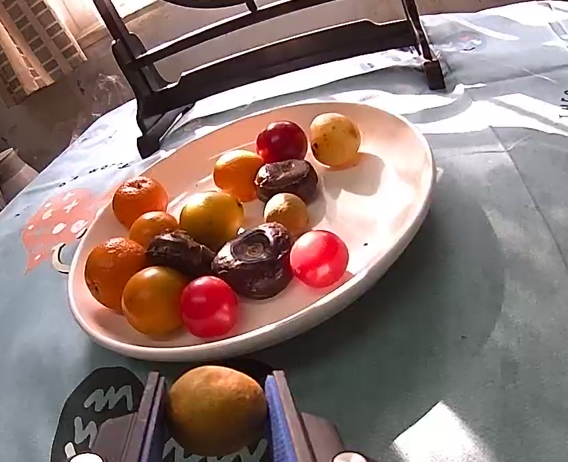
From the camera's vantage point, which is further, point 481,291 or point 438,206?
point 438,206

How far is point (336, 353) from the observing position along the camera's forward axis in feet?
0.623

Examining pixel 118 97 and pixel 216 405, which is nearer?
pixel 216 405

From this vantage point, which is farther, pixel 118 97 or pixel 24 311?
pixel 118 97

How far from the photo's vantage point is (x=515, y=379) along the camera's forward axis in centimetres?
14.5

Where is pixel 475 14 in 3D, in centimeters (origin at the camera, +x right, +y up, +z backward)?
(28.6, 31.7, -50.7)

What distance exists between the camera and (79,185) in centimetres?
47.0

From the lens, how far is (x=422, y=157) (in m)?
0.239

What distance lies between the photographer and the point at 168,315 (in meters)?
0.210

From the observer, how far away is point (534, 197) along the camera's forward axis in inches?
8.42

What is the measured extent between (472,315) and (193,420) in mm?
136

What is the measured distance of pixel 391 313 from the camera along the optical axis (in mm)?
197

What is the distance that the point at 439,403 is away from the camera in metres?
0.151

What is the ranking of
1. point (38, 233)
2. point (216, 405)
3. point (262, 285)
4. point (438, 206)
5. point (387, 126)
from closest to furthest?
point (216, 405) < point (262, 285) < point (438, 206) < point (387, 126) < point (38, 233)

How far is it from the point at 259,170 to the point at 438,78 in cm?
22.6

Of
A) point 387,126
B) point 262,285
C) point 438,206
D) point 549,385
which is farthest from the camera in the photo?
point 387,126

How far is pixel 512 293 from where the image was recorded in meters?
0.177

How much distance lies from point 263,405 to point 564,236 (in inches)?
7.00

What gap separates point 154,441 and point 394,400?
11.0 centimetres

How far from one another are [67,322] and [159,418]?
22.6 centimetres

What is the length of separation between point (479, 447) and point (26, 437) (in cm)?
25.0

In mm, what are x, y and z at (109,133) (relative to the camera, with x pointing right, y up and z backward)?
(-273, 162, -620)

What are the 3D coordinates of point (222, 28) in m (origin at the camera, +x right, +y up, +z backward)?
(-0.064, 0.239, -0.448)
